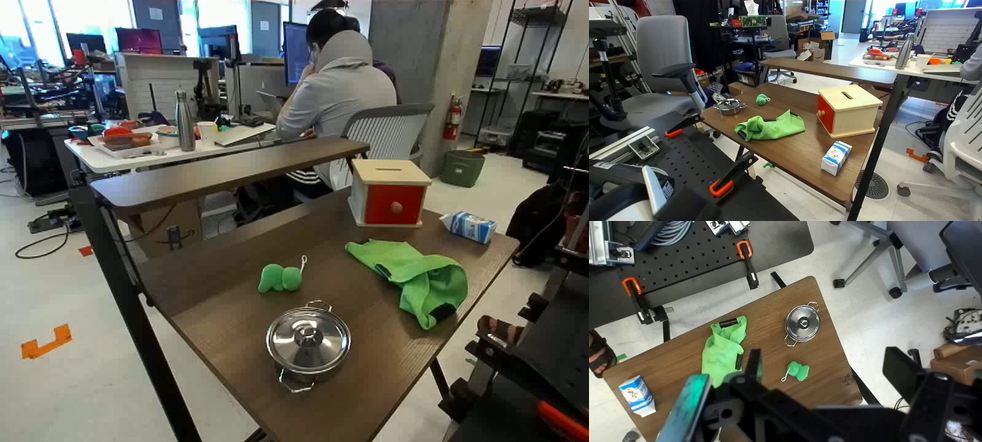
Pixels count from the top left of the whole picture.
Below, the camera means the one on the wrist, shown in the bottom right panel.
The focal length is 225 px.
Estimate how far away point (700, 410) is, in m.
0.092
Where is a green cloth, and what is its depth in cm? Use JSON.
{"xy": [724, 347], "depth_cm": 58.6}
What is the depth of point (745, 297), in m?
1.326
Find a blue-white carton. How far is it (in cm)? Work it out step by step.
Location: (636, 396)
Opposite edges: (628, 379), (648, 415)
Apparent size = √((648 - 628)² + (415 - 379)²) = 41 px
Physical size ≈ 11.2 cm
Depth = focal length × physical size / apparent size = 225 × 11.2 / 41 = 61.5 cm
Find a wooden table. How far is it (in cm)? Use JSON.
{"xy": [774, 307], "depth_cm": 64.2}
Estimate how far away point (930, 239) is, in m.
0.722
